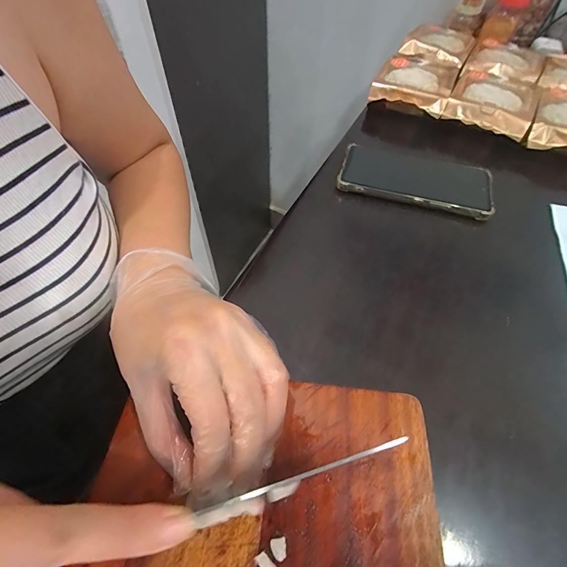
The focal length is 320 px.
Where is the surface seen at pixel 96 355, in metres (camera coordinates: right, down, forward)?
(-0.188, 0.072, 0.321)

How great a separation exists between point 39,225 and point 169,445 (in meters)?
0.146

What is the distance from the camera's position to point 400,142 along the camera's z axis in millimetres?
442

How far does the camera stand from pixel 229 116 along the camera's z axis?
1.060m

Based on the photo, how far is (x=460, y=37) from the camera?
53.3 cm

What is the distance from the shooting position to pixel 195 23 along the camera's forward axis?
2.989 feet

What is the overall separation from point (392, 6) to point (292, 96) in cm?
37.7

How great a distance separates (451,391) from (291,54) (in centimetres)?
101.1

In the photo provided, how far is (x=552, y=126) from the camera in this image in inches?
14.66

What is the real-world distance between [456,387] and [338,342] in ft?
0.303

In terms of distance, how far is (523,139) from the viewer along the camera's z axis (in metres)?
0.384

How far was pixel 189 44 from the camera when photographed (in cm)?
96.1

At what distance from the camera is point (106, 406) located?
308 mm

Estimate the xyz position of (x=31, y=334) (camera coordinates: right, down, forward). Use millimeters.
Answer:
(-157, 32, 199)

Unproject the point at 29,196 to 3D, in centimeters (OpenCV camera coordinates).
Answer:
(-14.3, -4.9, 18.1)

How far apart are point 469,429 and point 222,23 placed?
3.562 feet

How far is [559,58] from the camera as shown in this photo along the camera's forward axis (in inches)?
18.31

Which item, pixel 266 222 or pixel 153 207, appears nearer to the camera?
pixel 153 207

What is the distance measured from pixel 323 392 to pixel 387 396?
4.1 centimetres

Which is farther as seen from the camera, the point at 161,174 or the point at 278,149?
the point at 278,149

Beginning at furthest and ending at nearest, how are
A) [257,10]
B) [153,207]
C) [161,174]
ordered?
[257,10], [161,174], [153,207]

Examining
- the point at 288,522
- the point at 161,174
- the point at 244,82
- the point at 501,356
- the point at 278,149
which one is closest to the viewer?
the point at 288,522

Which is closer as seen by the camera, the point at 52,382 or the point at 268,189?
the point at 52,382
